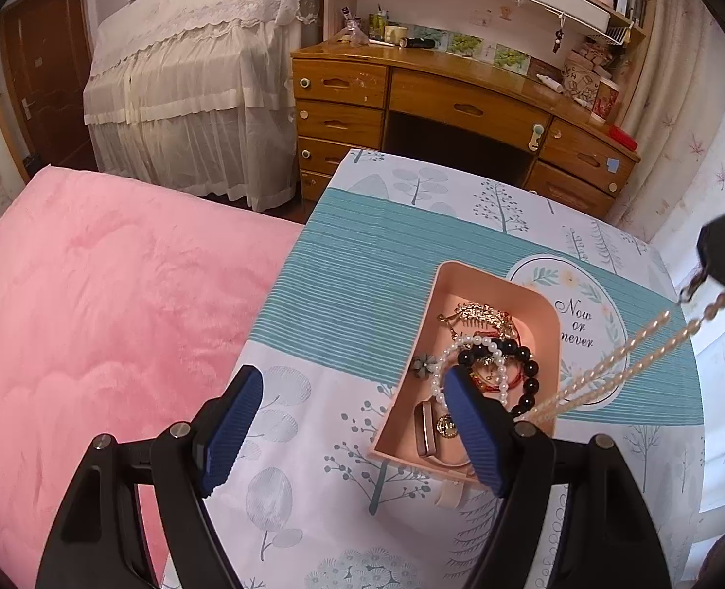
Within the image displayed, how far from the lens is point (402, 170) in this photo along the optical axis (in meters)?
0.421

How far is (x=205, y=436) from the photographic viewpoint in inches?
2.72

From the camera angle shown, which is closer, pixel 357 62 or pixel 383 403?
pixel 383 403

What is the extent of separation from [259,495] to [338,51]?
1083 millimetres

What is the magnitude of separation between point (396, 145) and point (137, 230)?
2.678ft

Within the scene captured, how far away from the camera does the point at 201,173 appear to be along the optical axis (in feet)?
3.713

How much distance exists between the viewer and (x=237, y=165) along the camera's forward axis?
106.5 cm

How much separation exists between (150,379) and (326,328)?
293mm

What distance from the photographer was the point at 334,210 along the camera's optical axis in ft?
1.175

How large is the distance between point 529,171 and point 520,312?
30.12 inches

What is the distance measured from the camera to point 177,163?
1.094 m

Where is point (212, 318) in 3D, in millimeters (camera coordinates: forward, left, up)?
(399, 219, -36)

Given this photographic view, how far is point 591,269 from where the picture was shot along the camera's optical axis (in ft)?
1.102

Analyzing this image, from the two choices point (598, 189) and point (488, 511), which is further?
point (598, 189)

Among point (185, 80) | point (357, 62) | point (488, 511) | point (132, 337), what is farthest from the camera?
point (185, 80)

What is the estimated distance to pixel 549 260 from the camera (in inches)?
13.26

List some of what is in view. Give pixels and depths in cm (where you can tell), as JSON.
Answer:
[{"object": "pink tray", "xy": [550, 315], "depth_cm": 24.3}, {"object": "pearl necklace", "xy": [620, 355]}, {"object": "table", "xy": [343, 281], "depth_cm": 29.9}]

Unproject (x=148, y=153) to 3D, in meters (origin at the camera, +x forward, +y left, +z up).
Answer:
(1.084, 1.068, 0.695)
